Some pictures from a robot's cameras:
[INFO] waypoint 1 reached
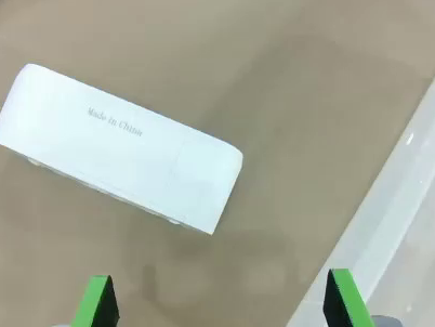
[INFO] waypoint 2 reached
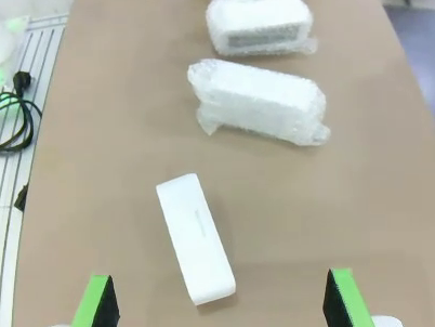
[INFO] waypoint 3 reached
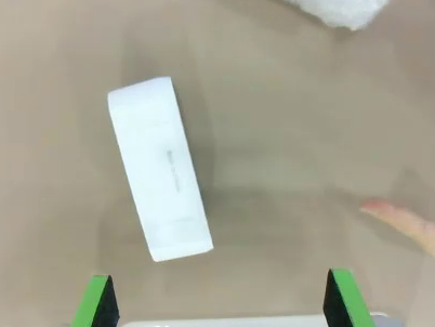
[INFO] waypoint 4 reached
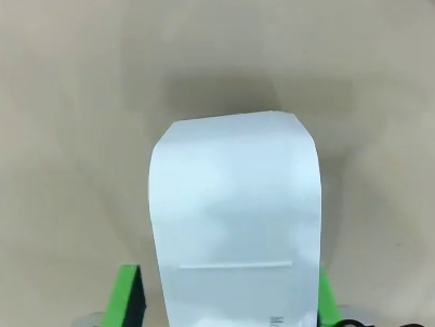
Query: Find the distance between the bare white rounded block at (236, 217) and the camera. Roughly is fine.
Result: 10 centimetres
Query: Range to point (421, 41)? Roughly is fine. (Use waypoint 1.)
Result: 32 centimetres
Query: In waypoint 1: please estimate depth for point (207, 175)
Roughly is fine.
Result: 20 centimetres
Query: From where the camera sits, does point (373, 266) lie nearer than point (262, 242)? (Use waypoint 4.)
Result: no
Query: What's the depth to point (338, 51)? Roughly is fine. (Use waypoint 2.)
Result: 62 centimetres
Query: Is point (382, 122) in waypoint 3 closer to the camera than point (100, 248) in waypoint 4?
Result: no
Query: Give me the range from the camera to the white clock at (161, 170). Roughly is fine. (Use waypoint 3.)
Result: 27 centimetres
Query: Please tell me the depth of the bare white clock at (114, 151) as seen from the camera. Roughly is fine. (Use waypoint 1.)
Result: 19 centimetres
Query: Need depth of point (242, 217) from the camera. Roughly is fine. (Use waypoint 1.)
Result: 27 centimetres
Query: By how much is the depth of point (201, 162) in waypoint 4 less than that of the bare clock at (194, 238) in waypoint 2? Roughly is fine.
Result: 30 centimetres
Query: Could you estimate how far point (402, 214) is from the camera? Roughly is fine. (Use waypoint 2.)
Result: 47 centimetres
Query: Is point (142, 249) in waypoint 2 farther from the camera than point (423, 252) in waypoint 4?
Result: yes
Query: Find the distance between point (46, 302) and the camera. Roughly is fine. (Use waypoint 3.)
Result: 36 centimetres
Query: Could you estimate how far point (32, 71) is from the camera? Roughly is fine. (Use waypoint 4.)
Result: 17 centimetres
